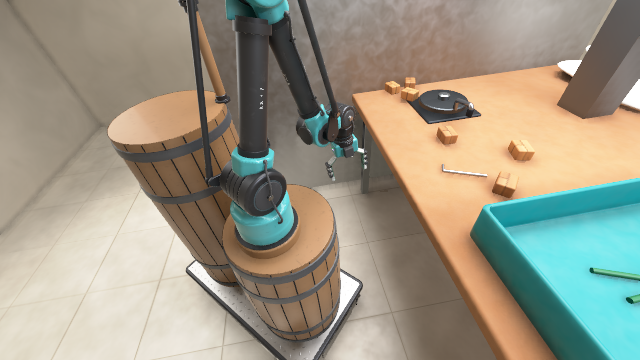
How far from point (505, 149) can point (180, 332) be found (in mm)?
1706

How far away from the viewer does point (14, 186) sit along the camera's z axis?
2.041m

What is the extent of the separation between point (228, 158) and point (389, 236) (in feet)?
3.734

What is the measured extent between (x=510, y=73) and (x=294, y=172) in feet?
4.801

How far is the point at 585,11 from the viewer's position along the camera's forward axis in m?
1.437

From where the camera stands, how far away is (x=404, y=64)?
1.478 metres

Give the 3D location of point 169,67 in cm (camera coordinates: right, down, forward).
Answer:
(-158.9, -118.8, 273.9)

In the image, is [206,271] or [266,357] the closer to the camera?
[266,357]

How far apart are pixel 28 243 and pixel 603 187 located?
119.68 inches

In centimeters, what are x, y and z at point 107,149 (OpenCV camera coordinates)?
(-218.1, -31.3, 266.1)

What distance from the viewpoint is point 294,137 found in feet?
5.527

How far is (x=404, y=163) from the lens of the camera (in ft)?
3.271

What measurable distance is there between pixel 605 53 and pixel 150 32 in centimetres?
327.2

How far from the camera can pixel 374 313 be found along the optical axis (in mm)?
1301

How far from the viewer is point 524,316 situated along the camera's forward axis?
57.9 centimetres

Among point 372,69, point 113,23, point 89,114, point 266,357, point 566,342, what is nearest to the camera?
point 566,342

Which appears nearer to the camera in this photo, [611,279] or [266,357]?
[611,279]

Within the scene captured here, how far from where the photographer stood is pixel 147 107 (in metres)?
0.892

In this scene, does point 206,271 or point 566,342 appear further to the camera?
point 206,271

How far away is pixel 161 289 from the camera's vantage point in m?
1.485

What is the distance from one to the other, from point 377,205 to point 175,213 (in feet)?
4.248

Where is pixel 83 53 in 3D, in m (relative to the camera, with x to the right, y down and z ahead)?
(-2.318, -1.240, 2.542)

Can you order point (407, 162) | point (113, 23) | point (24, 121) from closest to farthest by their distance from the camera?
point (407, 162)
point (24, 121)
point (113, 23)
